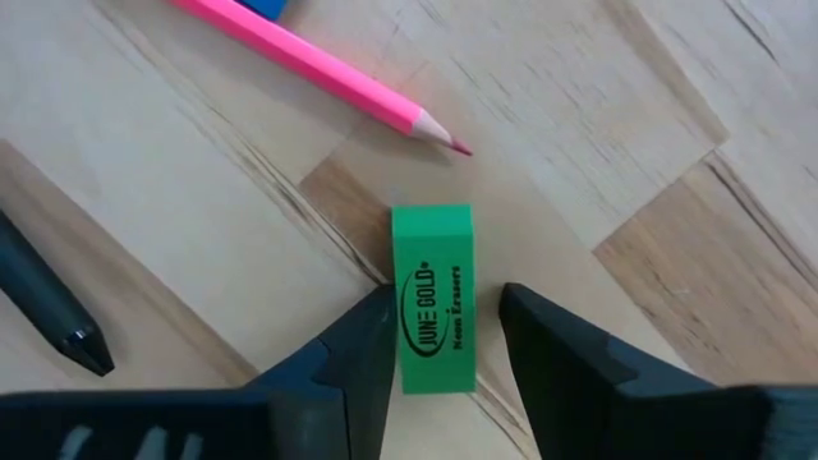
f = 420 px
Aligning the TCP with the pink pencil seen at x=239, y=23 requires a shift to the left.
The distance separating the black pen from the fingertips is 9.1 cm.
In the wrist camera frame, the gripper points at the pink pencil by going up.
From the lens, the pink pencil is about 7.1 cm away.
